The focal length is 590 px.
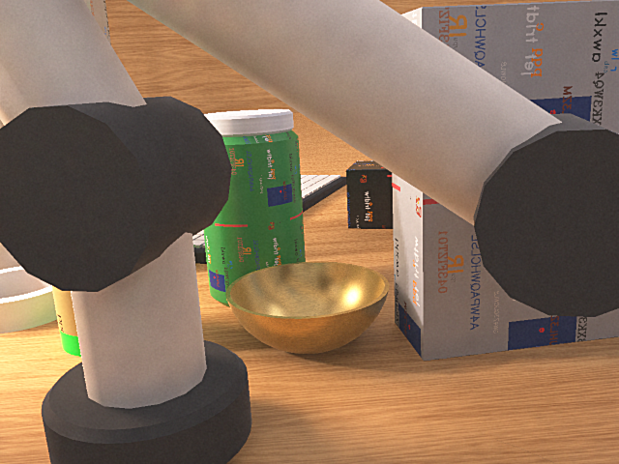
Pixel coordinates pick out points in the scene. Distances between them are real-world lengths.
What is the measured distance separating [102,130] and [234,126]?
212 mm

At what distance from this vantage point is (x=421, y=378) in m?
0.346

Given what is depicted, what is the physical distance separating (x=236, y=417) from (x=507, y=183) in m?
0.160

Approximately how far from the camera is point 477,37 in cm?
32.1

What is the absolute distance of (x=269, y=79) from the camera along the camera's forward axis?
24.4 centimetres

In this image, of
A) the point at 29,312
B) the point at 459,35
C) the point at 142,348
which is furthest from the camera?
the point at 29,312

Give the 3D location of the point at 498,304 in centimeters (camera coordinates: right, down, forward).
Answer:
(11.6, 4.4, 36.3)

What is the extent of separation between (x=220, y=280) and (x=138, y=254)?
235 millimetres

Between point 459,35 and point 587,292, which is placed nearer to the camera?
point 587,292

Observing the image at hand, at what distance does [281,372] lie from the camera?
361 mm

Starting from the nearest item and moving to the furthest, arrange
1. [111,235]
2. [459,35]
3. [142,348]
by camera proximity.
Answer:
1. [111,235]
2. [142,348]
3. [459,35]

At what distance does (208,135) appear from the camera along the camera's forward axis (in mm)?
279

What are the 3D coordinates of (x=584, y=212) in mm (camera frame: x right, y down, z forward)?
(104, -7, 223)

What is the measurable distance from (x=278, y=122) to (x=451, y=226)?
159 mm

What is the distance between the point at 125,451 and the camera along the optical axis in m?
0.246

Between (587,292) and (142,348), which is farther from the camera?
(142,348)

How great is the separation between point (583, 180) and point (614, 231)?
0.90 inches

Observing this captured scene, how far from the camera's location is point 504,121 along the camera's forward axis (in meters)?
0.233

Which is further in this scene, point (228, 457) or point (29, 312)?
point (29, 312)

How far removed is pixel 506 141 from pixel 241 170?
0.767 ft

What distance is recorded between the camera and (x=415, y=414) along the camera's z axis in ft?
1.016

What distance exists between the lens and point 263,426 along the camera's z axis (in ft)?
1.004

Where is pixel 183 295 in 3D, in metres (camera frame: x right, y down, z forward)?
(-0.057, 0.029, 0.268)
